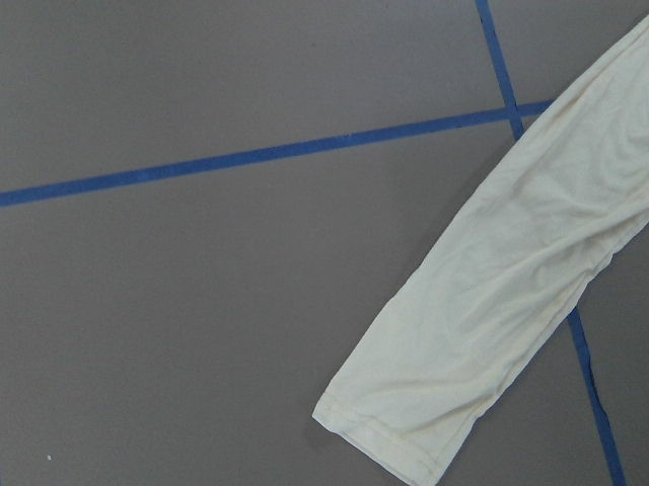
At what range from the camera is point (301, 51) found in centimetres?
35.7

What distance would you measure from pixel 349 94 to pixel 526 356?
230 mm

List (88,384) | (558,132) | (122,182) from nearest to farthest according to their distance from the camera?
1. (88,384)
2. (122,182)
3. (558,132)

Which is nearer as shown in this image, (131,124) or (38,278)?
(38,278)

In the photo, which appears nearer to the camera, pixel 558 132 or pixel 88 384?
pixel 88 384

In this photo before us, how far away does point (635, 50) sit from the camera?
39.2 cm

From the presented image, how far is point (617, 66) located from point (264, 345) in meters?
0.362

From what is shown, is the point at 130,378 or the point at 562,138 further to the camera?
the point at 562,138

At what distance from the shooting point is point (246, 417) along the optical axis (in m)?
0.312

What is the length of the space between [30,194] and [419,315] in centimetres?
27.8

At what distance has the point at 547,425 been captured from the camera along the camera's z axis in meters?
0.334

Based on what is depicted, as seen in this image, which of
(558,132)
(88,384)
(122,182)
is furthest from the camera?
(558,132)

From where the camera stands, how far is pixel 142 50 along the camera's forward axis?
0.342 m

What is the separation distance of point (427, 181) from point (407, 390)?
0.497 ft

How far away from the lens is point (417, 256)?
34.3cm

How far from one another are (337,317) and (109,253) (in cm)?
16.1

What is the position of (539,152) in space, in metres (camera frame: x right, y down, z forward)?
(0.163, -0.071, 0.358)

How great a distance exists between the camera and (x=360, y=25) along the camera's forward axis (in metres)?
0.366

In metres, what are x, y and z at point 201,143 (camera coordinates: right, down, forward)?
(-0.088, -0.073, 0.337)

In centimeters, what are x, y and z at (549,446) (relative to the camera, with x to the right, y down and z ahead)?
(15.8, 14.1, 33.2)

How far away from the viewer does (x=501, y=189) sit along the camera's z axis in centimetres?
34.8

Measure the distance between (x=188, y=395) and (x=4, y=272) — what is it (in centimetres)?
14.5

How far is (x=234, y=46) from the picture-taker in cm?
35.1
